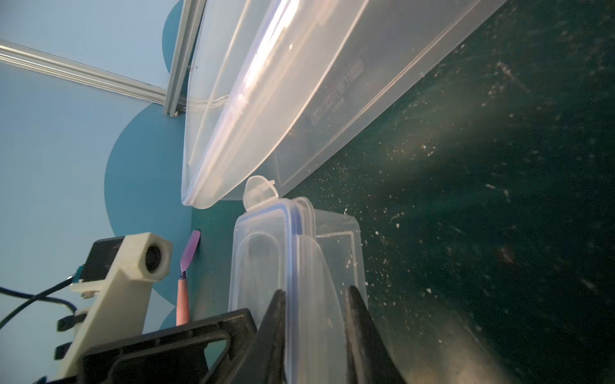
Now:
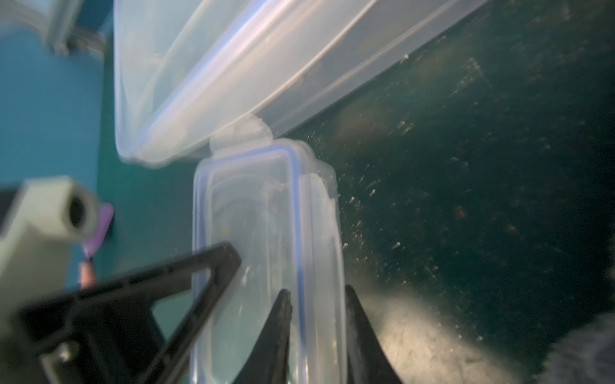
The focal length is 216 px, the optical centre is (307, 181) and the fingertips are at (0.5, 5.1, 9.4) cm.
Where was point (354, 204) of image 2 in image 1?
[378, 240]
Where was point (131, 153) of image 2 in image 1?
[187, 202]
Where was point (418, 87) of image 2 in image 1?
[438, 106]
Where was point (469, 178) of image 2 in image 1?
[512, 212]
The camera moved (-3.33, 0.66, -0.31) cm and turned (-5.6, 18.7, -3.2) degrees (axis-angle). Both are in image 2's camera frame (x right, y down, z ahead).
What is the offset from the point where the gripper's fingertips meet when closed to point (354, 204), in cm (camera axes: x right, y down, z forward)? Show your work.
Same point in image 1: (378, 240)
Lens distortion: small
Without the rotation = (378, 240) rotated by (5.6, -18.7, 3.2) degrees = (302, 217)
Shift in x = 302 - 354 = -52 px
Pixels from centre = 302 - 307 = -5 px
Depth = (focal length * move right - pixels from centre * move ahead) / shift = (216 * (-3.33) - (-5) * (-0.31)) / (-52) = (-719.28 - 1.55) / (-52) = -720.83 / (-52) = 13.9 cm
Right of the camera = (x - centre x) * depth / focal length = (354 - 307) * 13.9 / 216 = 3.0 cm
Down from the camera = (y - centre y) * depth / focal length = (204 - 181) * 13.9 / 216 = 1.5 cm
From the fingertips = (right, down, depth) - fingertips = (3.0, 1.5, 13.9) - (0.5, 5.1, 9.4) = (2.5, -3.6, 4.5) cm
Between the fingers? no
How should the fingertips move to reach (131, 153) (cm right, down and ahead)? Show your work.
Same point in image 1: (187, 202)
Lens distortion: small
Without the rotation = (187, 202) rotated by (5.6, -18.7, 3.2) degrees = (69, 173)
Shift in x = 69 - 131 = -62 px
Pixels from centre = 69 - 307 = -238 px
Depth = (focal length * move right - pixels from centre * move ahead) / shift = (216 * (-3.33) - (-238) * (-0.31)) / (-62) = (-719.28 - 73.78) / (-62) = -793.06 / (-62) = 12.8 cm
Right of the camera ~ -10.5 cm
Down from the camera ~ -1.5 cm
From the fingertips = (right, down, depth) - fingertips = (-10.5, -1.5, 12.8) - (0.5, 5.1, 9.4) = (-11.0, -6.6, 3.4) cm
Between the fingers? no
